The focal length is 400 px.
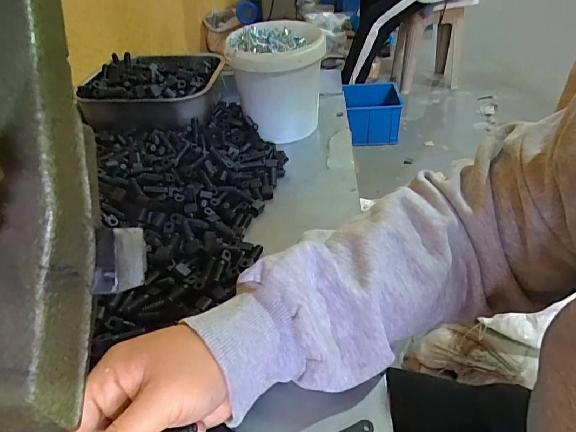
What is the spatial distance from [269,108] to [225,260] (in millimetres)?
239

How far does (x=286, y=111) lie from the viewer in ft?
1.72

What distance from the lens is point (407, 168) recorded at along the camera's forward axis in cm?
190.3

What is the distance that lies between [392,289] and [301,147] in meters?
0.29

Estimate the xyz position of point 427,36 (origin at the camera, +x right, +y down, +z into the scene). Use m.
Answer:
(0.847, -1.093, 2.454)

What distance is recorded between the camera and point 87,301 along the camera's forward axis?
12.5 cm

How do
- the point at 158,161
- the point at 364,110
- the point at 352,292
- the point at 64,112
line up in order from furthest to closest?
the point at 364,110, the point at 158,161, the point at 352,292, the point at 64,112

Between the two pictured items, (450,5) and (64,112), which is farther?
(450,5)

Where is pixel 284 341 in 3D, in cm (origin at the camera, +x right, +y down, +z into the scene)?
(-0.2, 7.8, 25.1)

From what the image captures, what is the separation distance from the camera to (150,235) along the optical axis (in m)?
0.37

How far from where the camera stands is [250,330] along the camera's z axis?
9.58 inches

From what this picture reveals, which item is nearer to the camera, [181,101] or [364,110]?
[181,101]

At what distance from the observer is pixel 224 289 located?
34.7cm

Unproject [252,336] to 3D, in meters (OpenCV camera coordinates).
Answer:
(-0.021, 0.072, 0.242)

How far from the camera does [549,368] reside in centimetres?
26.2

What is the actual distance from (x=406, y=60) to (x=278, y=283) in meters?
2.48

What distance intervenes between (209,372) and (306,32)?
466 mm

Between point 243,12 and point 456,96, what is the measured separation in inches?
53.72

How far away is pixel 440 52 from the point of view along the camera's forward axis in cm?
248.3

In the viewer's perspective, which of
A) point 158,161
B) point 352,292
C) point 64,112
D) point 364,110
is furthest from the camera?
point 364,110

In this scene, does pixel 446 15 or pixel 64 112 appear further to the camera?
pixel 446 15

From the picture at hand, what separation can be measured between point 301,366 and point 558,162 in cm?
19.9

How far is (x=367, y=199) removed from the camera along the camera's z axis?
1695 millimetres
